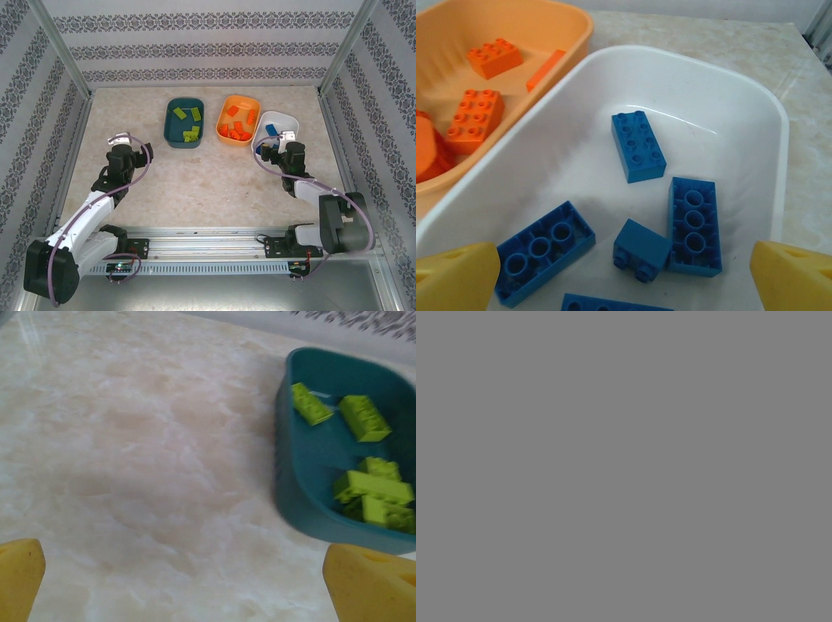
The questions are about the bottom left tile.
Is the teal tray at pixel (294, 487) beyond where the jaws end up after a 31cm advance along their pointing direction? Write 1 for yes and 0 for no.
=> 0
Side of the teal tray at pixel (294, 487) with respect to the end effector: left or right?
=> Right, as far as I can tell.
